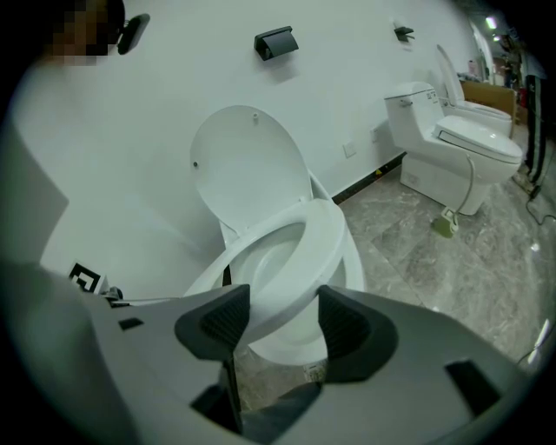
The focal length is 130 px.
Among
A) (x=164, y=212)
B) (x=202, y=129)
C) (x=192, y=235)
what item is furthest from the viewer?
(x=192, y=235)

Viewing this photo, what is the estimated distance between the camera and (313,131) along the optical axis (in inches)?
25.25

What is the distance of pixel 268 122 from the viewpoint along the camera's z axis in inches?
12.75

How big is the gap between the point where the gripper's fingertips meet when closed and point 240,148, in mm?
401

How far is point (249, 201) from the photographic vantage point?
44.9 centimetres

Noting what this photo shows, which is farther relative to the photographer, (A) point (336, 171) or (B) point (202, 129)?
(A) point (336, 171)

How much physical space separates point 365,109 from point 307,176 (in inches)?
29.40

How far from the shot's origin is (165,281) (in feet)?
1.781

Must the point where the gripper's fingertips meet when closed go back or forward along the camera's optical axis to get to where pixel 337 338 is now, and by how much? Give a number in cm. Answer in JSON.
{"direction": "back", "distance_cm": 4.3}

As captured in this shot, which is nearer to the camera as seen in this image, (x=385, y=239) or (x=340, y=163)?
(x=385, y=239)

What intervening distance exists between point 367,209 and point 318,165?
44.0 centimetres

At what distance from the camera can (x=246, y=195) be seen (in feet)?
1.444

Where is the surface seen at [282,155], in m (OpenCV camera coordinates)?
(0.002, -0.196, 0.370)

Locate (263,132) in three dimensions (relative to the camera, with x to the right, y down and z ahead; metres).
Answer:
(-0.054, -0.259, 0.342)

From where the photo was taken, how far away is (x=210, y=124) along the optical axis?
1.064ft

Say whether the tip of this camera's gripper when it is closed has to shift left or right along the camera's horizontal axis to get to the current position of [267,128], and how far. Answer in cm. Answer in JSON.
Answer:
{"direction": "left", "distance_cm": 3.7}

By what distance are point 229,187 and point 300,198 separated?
242 mm

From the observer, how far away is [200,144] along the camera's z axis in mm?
351

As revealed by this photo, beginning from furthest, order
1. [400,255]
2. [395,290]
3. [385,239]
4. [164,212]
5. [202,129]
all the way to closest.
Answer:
[164,212], [385,239], [400,255], [395,290], [202,129]

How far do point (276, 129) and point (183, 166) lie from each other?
0.577m

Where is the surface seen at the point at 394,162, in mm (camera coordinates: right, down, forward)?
(948, -494, 851)

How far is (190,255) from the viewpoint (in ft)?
2.639

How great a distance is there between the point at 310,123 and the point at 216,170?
1.845 feet

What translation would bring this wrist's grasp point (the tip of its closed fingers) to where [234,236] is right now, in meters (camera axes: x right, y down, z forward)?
(-0.178, 0.011, 0.391)

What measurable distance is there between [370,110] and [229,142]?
35.53 inches

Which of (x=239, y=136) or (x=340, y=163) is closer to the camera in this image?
(x=239, y=136)

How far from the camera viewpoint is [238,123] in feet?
1.082
